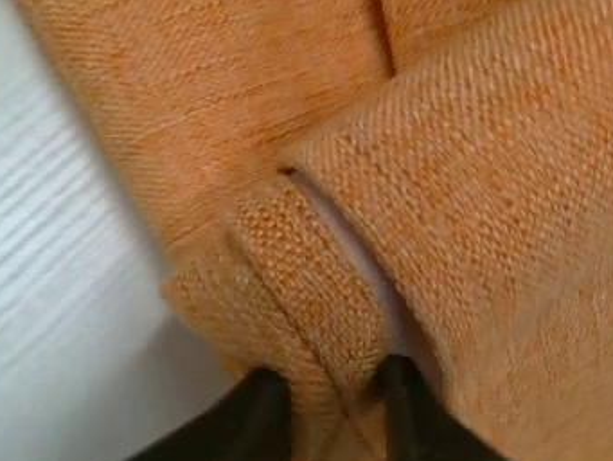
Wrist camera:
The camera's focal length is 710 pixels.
### Judge whether pixel column 117, row 377 lies more than 10 inches away from the camera.
No

### At what distance from the camera does pixel column 133, row 146 appear? Reply in plain English.
About 7.6 inches from the camera.

### Quick sanity check: pixel column 374, row 303 more than 3 inches out from the camera?
Yes

### farther from camera: pixel column 38, row 353 or pixel column 509, row 393? Reply in plain English.
The farther one is pixel column 38, row 353.

### Say the depth of pixel column 333, row 164. Reply in plain English.
It's roughly 5.1 inches from the lens.

### From this vantage point, how far off is pixel column 446, row 85? Reply in plain English.
Pixel column 446, row 85 sits about 5.3 inches away.

